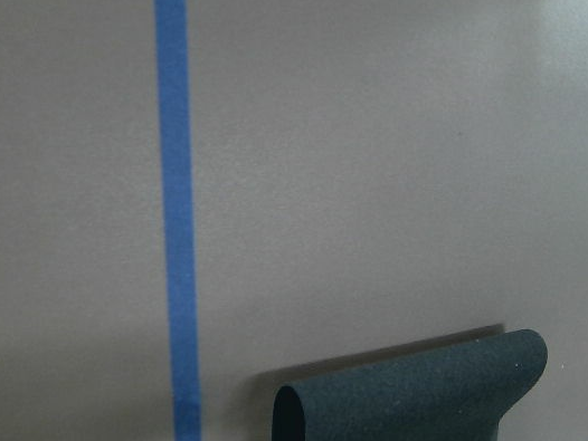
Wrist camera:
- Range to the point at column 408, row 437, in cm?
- 22 centimetres
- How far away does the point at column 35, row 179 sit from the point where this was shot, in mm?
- 147 millimetres
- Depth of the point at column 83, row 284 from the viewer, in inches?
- 6 inches
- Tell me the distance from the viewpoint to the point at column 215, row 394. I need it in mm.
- 190 millimetres
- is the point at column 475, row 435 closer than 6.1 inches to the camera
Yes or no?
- No
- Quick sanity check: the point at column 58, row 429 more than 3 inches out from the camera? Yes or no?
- Yes
